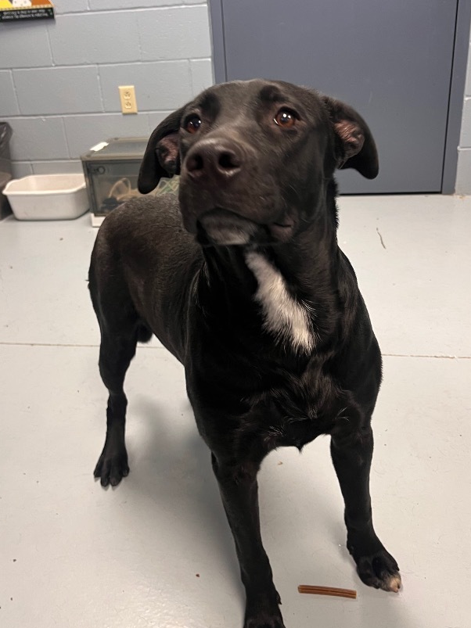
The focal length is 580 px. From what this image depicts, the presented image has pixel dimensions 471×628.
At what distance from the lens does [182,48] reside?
322 cm

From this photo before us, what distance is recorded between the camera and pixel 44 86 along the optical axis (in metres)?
3.42

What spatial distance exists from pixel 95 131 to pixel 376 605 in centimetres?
310

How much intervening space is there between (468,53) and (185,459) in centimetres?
266

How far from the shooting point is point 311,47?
3126mm

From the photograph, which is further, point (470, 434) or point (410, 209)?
point (410, 209)

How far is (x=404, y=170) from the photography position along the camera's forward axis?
330cm

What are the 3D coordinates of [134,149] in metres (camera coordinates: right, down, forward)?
(-0.56, -0.91, 3.17)

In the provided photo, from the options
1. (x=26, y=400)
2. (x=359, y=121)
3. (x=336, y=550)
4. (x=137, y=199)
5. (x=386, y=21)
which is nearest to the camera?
(x=359, y=121)

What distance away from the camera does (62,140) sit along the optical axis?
11.6 feet

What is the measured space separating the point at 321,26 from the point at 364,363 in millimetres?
2646

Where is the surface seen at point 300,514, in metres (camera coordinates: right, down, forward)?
(0.15, 0.45, 1.34)

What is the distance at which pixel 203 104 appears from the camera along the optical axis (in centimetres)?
93

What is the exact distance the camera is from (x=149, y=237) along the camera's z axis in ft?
4.32

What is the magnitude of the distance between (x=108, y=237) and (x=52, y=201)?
6.78ft

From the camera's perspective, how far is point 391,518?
1.30 meters

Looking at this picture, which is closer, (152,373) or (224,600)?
(224,600)

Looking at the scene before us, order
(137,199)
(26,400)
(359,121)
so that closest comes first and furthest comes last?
(359,121)
(137,199)
(26,400)

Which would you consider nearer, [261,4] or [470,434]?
[470,434]

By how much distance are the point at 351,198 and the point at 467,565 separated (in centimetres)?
250

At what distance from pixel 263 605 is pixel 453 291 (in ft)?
5.07

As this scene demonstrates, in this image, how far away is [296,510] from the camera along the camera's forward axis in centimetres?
135

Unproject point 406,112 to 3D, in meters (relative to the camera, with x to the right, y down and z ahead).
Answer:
(0.94, -1.11, 3.17)
